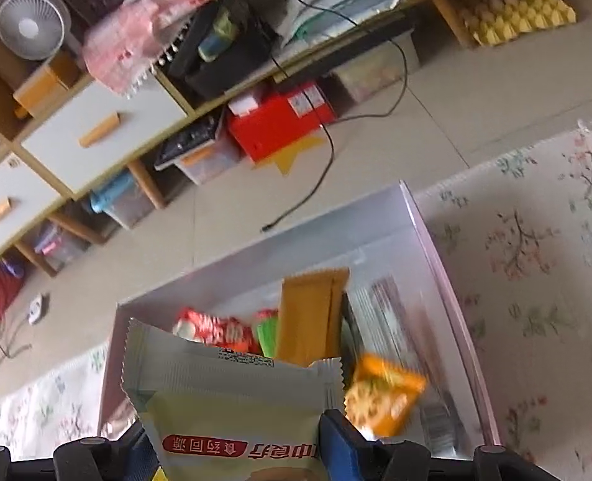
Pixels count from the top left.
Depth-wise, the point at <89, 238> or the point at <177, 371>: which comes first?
point at <177, 371>
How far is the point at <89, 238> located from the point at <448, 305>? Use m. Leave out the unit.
1.153
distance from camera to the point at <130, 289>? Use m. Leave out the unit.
1.046
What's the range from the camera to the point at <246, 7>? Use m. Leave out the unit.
0.917
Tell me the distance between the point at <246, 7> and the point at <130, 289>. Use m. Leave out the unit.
0.700
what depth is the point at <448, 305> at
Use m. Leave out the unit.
0.261
